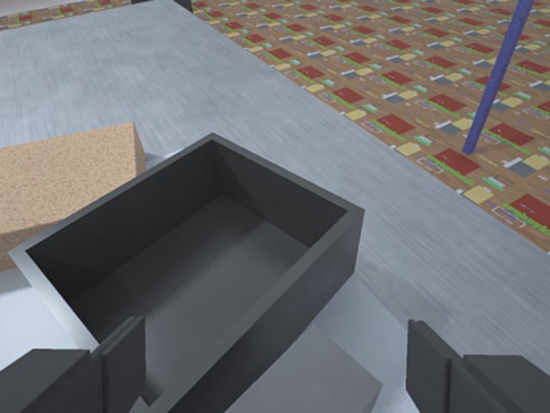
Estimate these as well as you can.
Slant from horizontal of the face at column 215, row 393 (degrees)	90 deg
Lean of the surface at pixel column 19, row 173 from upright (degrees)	90 deg
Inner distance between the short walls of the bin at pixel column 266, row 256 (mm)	143 millimetres
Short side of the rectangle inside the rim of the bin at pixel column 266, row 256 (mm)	126 millimetres
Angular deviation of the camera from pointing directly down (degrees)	46 deg
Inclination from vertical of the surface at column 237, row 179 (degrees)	0 deg
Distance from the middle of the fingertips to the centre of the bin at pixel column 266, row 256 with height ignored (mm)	106 millimetres
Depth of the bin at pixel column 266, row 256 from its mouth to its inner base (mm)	58 millimetres
